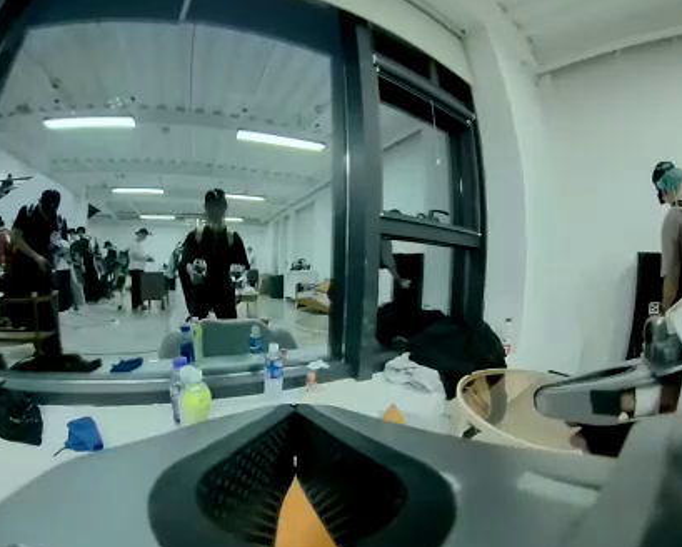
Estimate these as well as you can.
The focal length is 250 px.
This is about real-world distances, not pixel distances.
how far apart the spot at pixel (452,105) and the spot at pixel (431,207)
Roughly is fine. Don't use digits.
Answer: sixty-eight centimetres
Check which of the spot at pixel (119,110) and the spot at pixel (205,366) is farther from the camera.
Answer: the spot at pixel (119,110)
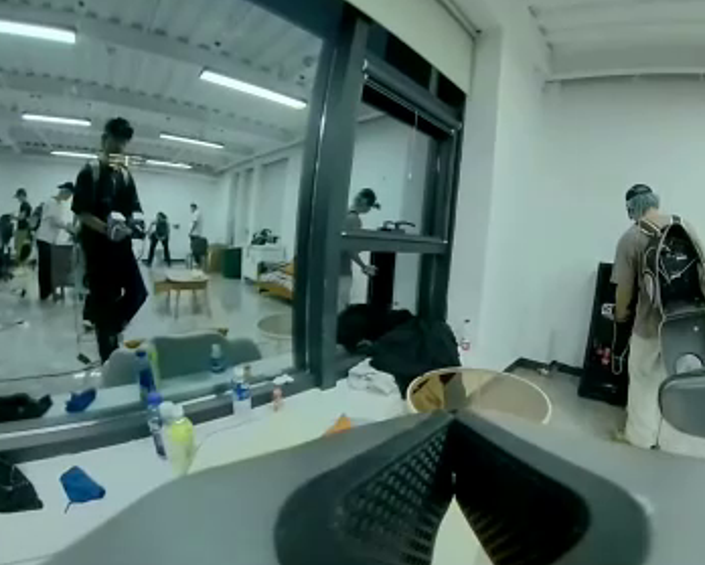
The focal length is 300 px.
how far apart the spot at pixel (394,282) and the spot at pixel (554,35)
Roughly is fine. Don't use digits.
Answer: two hundred thirty-nine centimetres
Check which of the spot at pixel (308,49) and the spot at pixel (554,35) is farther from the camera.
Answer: the spot at pixel (308,49)
